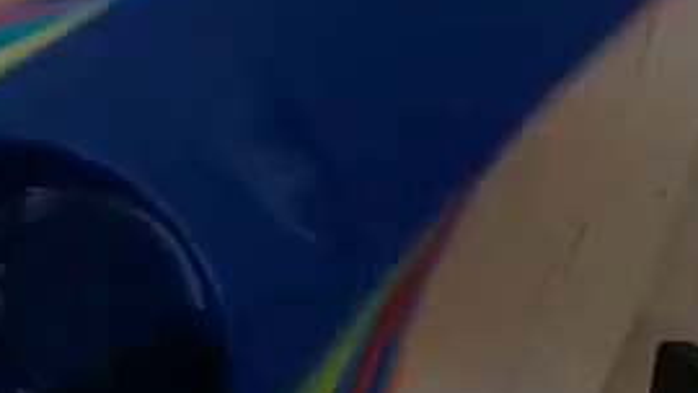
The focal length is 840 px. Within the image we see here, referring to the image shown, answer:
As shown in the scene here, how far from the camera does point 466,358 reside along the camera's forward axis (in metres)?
0.16

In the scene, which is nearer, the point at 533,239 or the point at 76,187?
the point at 76,187

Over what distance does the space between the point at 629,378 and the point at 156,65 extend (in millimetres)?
107

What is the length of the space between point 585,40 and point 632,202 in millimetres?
65

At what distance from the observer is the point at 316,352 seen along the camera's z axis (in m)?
0.09

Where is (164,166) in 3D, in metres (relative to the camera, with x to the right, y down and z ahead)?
(-0.019, -0.003, 0.087)

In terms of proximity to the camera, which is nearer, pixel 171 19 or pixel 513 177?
pixel 171 19

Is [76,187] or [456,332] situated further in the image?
[456,332]

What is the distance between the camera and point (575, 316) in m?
0.15

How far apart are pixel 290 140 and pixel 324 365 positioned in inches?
1.02

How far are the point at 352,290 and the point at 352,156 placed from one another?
14 mm

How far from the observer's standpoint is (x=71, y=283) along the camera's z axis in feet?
0.35

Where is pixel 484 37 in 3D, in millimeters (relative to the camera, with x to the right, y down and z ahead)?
(14, -17, 89)

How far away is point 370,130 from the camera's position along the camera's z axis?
0.09 metres

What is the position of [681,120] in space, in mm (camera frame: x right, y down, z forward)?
(59, -13, 148)

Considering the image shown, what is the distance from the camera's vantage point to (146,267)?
0.341 feet

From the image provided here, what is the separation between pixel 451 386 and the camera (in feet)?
0.52

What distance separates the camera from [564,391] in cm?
15.4

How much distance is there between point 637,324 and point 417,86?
0.09 metres

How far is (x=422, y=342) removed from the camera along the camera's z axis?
0.518 feet

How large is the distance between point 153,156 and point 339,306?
0.03 m
